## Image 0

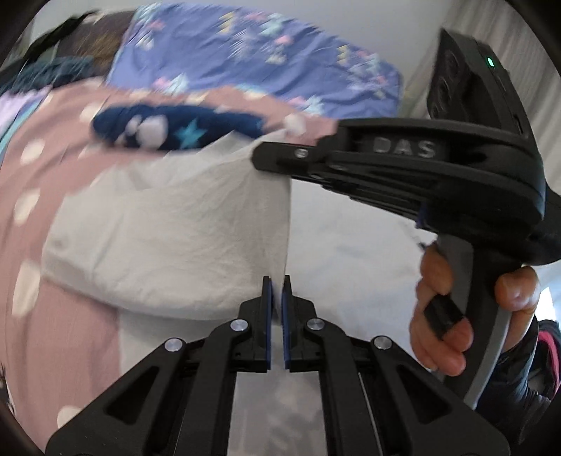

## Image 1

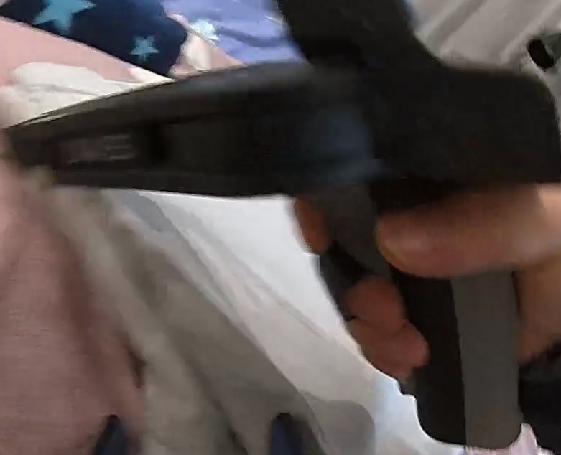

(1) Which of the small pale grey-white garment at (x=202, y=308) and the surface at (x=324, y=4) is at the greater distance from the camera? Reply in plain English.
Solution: The small pale grey-white garment at (x=202, y=308) is the more distant one.
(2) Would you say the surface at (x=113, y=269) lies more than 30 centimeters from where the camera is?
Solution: no
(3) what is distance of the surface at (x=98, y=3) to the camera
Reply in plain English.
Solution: About 35.7 centimeters from the camera.
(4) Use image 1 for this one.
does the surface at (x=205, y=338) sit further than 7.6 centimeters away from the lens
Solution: yes
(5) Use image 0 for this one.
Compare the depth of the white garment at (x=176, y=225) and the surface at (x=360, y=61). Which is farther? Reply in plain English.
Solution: The surface at (x=360, y=61), I'd say.
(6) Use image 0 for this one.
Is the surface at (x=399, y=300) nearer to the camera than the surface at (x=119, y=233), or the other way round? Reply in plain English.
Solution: Closer: the surface at (x=119, y=233)
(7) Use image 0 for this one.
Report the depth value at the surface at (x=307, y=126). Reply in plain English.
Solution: That's 58.8 centimeters.
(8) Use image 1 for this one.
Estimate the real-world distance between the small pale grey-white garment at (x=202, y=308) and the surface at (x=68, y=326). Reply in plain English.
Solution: roughly 4.2 centimeters
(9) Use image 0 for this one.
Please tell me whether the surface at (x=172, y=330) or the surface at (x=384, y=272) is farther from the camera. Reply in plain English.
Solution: I think the surface at (x=384, y=272).
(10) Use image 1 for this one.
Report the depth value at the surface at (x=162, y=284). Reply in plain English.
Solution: 13.8 centimeters, roughly.
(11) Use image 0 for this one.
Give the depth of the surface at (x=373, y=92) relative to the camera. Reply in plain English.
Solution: It's 91.1 centimeters away.
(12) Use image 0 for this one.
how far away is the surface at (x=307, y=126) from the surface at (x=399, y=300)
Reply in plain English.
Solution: Approximately 52.9 centimeters.
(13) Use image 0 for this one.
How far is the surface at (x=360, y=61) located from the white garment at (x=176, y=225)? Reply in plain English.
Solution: Estimated: 122.6 centimeters.
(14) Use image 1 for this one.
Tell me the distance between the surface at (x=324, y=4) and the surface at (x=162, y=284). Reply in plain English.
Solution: My estimate is 9.9 centimeters.
